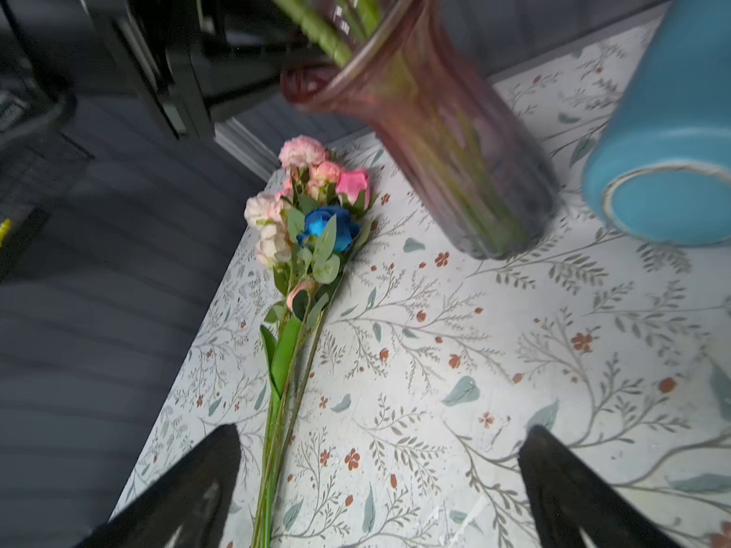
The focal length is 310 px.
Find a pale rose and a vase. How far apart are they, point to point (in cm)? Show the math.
Pale rose: pixel (301, 153), depth ≈ 43.7 cm
Vase: pixel (474, 164), depth ≈ 20.1 cm
Difference across the image ≈ 19.8 cm
Depth difference = 43.7 − 20.1 = 23.6 cm
Straight-line distance = √(difference across the image² + depth difference²) = √(19.8² + 23.6²) = 30.8 cm
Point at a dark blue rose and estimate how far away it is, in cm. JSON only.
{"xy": [316, 219], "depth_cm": 36.7}
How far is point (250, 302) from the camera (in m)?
0.53
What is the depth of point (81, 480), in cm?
52.5
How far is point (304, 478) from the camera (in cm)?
31.1
